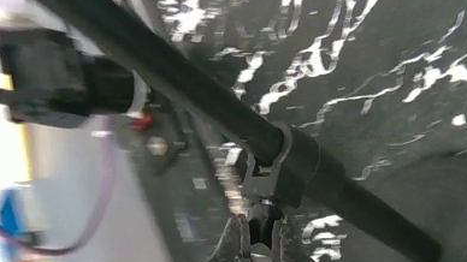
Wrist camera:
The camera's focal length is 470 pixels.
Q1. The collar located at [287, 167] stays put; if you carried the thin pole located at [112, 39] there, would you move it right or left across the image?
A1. Right

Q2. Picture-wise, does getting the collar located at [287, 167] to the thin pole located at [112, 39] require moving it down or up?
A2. Up

